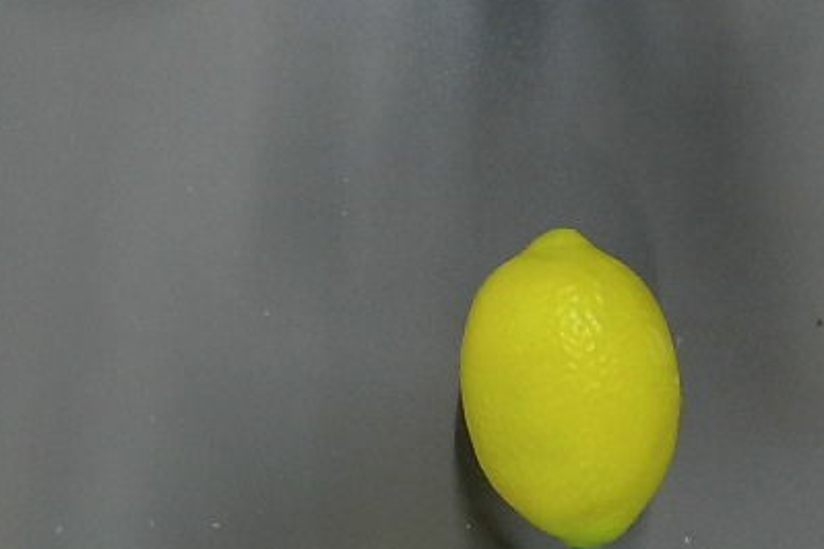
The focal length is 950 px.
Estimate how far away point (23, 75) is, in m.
0.356
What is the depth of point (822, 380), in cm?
31.5
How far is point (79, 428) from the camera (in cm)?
33.5
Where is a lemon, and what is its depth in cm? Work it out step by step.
Position in the image: (568, 356)
Opposite edges: (498, 490), (643, 283)
Apparent size = sqrt((643 - 498)^2 + (490 - 283)^2) = 253 px
Real size: about 7.3 cm
Depth = focal length * real size / apparent size = 950 * 7.3 / 253 = 27.4 cm
